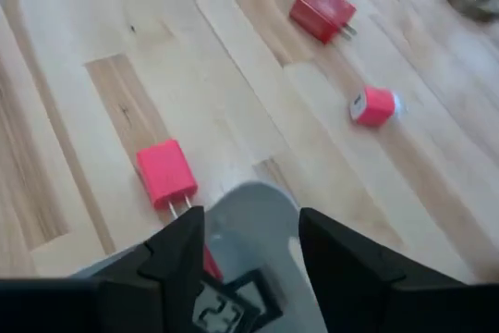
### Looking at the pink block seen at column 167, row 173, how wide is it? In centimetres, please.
3.4 cm

